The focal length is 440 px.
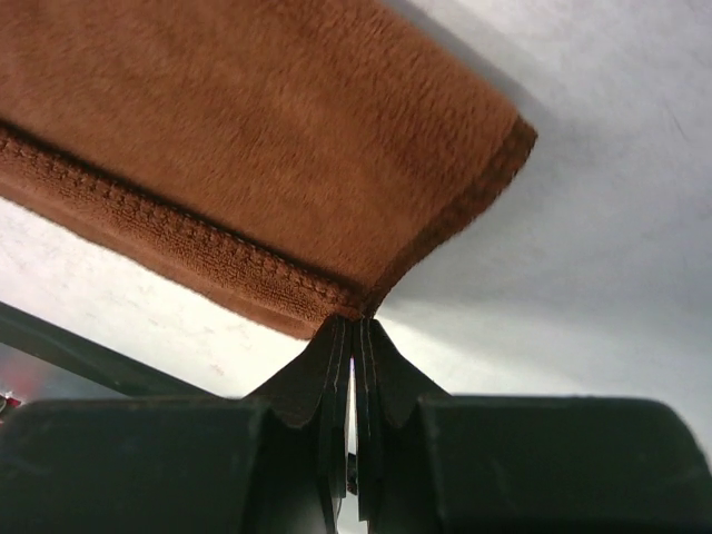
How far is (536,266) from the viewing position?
12.4 centimetres

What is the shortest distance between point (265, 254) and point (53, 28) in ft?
0.261

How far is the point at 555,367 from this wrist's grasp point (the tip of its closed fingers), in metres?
0.081

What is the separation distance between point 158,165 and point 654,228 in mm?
135

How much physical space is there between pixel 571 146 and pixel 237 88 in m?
0.077

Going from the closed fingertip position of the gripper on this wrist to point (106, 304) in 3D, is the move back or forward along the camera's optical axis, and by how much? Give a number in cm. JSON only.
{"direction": "forward", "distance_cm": 10.3}

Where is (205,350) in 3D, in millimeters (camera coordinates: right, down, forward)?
(-89, 51, 263)

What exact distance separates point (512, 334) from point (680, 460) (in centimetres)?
13.0

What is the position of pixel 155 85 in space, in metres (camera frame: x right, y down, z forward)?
(-0.050, -0.046, 0.110)

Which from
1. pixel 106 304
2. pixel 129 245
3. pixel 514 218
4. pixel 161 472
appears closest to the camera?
pixel 161 472

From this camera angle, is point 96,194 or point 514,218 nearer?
point 514,218

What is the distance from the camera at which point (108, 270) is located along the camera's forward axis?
0.216 meters

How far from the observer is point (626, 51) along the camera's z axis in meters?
0.077

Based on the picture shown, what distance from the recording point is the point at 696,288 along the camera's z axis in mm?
113

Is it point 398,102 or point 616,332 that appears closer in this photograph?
point 398,102

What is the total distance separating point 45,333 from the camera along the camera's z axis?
0.342m

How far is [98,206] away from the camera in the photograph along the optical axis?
0.145 meters

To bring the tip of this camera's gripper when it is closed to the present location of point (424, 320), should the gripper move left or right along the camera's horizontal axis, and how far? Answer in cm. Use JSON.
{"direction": "right", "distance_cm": 2.9}

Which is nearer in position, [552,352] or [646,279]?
[646,279]

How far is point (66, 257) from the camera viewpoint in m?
0.218

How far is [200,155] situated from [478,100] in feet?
0.252

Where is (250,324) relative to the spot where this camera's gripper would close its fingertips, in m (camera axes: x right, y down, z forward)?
(-0.047, 0.010, 0.063)

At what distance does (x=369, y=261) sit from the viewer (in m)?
0.135

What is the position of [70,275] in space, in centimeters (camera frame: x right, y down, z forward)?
(-15.3, 0.5, 23.5)

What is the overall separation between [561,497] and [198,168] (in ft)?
0.403

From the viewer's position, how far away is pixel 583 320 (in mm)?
137

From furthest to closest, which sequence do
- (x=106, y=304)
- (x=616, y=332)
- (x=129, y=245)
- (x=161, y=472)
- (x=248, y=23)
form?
(x=106, y=304), (x=129, y=245), (x=616, y=332), (x=248, y=23), (x=161, y=472)
